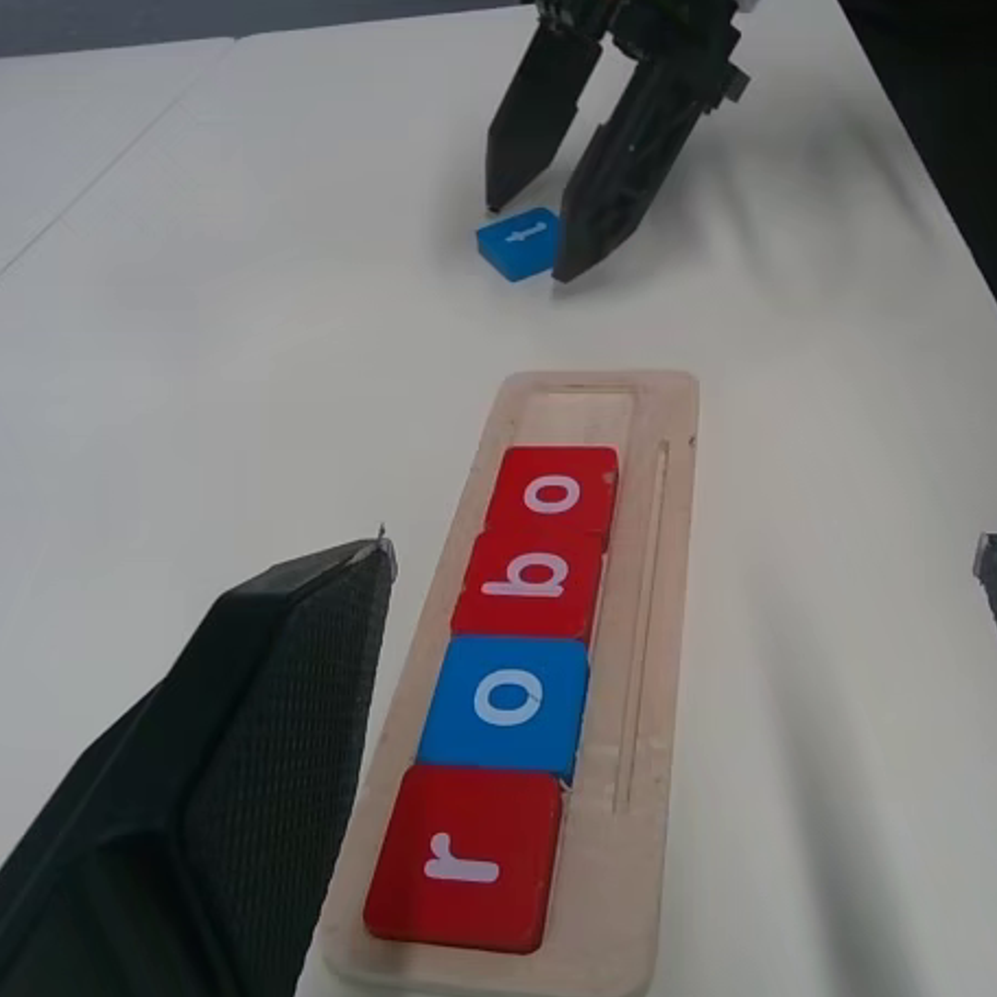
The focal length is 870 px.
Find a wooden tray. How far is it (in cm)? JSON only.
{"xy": [597, 954], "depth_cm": 14.4}
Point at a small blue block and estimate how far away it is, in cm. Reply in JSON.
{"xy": [519, 245], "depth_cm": 30.8}
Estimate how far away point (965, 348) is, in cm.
26.2
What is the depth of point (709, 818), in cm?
16.4
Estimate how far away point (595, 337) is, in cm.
28.0
